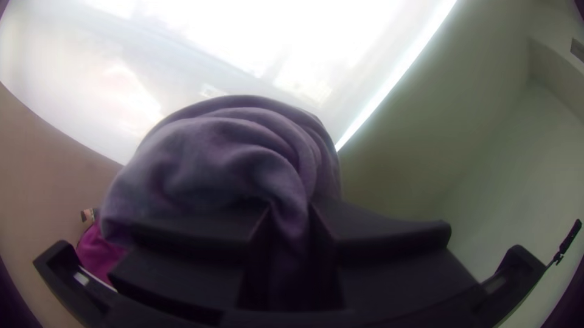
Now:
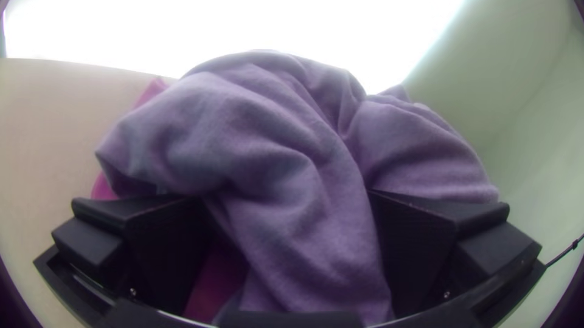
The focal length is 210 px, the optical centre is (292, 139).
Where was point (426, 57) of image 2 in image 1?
[347, 152]
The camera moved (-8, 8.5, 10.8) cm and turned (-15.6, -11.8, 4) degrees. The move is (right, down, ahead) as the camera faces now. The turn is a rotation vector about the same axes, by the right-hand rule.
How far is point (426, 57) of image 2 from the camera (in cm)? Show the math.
Match in image 1: (347, 152)
Lens distortion: too large to triangulate
Depth ~ 45.1 cm
